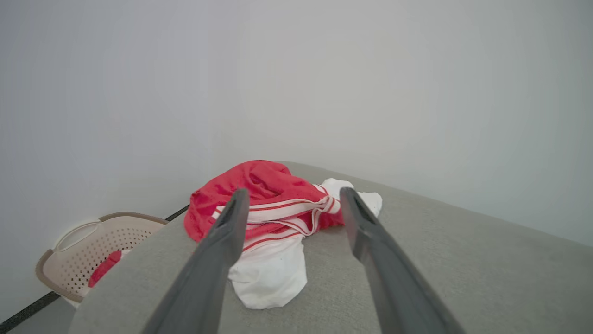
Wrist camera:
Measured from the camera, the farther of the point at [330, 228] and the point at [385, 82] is the point at [385, 82].
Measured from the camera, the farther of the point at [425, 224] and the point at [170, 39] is the point at [170, 39].
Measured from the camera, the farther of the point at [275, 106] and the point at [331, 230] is the point at [275, 106].
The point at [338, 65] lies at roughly 60.0 cm from the camera.
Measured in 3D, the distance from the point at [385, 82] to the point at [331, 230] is 42.9 cm.
